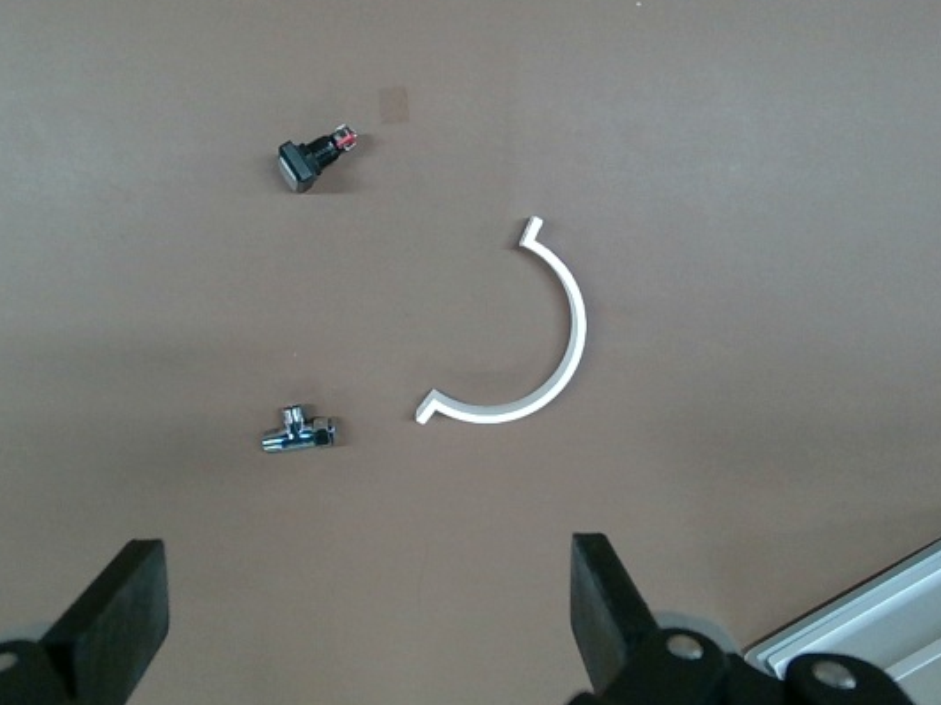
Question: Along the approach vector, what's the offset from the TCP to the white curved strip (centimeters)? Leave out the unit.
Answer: 40.4

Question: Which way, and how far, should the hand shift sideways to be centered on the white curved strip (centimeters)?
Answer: right by 2.9

